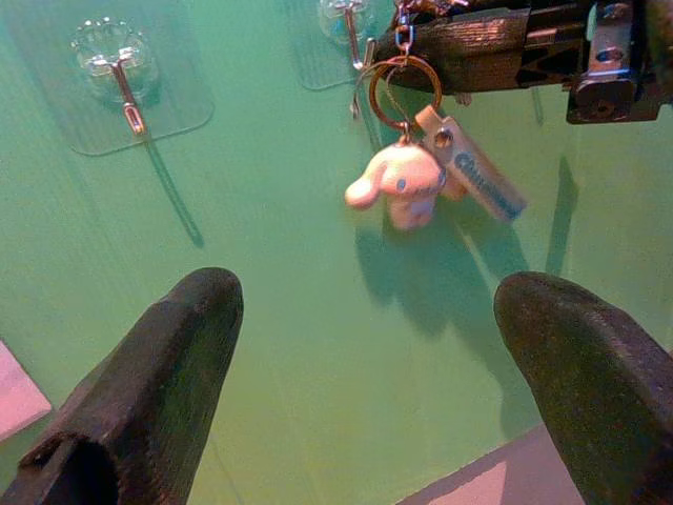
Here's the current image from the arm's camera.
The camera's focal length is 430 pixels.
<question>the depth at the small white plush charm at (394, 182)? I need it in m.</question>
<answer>approximately 0.172 m</answer>
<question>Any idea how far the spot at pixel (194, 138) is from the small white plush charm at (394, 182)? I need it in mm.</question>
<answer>approximately 82 mm</answer>
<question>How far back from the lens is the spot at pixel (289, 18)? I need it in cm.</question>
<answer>approximately 16.1 cm</answer>
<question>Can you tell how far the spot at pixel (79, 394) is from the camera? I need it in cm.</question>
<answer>approximately 6.2 cm</answer>
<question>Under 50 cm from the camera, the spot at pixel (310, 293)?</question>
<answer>yep</answer>
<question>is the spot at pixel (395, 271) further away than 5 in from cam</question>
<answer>yep</answer>
